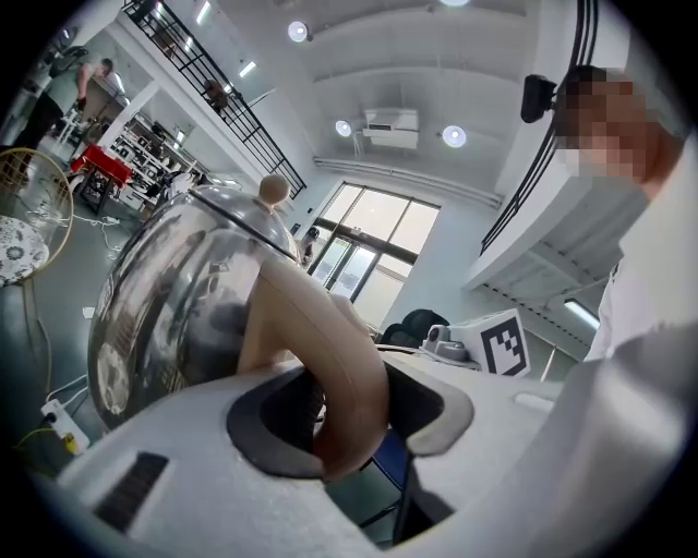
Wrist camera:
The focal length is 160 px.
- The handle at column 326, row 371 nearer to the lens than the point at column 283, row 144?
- yes
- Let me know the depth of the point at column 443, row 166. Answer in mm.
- Maybe 3994 millimeters.
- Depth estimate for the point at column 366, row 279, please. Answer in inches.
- 170.6 inches or so.
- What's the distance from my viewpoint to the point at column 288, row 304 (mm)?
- The camera is 73 millimeters from the point at column 288, row 304.
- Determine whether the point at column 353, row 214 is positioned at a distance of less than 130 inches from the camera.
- no
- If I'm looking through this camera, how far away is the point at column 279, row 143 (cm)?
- Around 398.5 centimeters.
